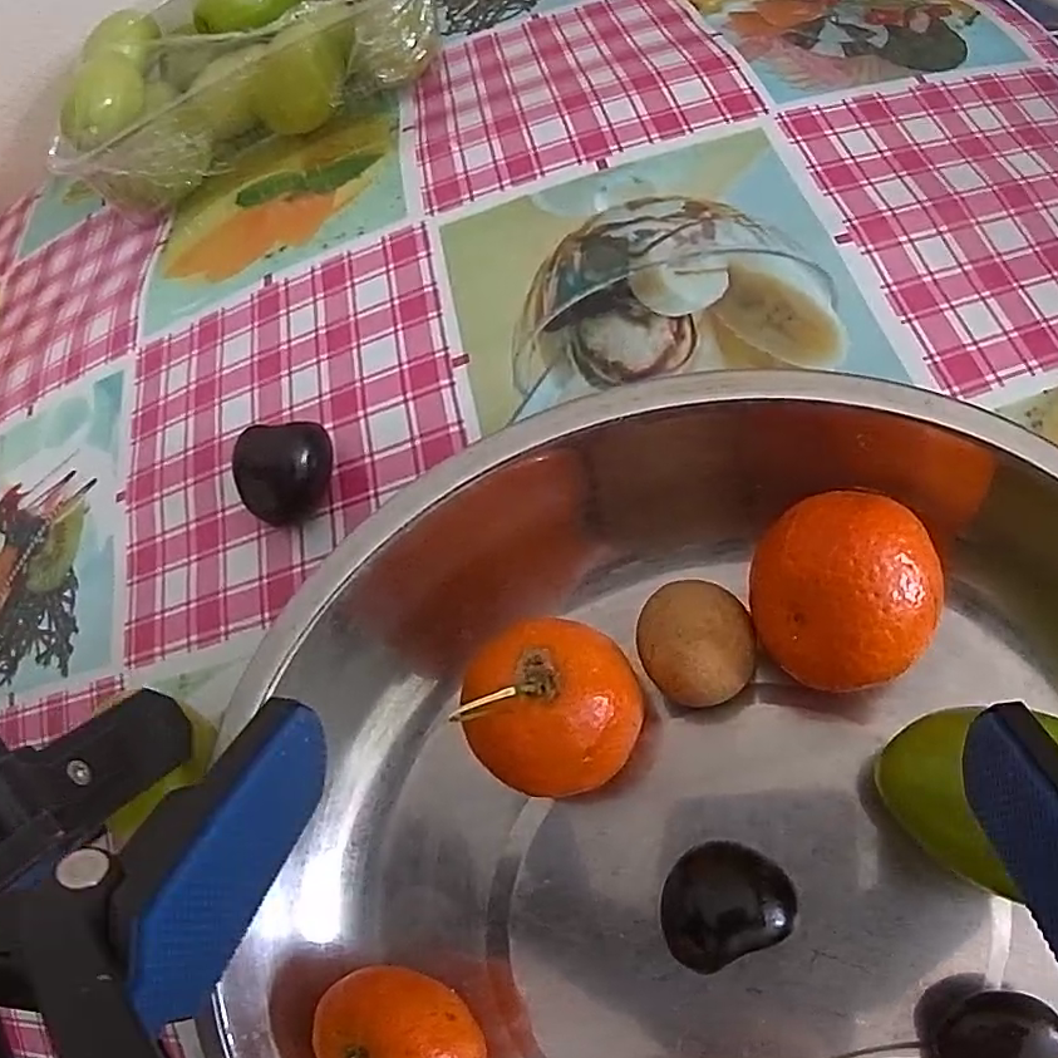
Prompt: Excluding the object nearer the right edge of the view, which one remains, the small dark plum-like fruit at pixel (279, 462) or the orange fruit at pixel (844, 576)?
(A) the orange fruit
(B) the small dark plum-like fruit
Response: (B)

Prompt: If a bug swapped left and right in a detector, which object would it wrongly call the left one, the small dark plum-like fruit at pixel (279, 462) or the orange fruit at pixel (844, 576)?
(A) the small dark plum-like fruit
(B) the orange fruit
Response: (B)

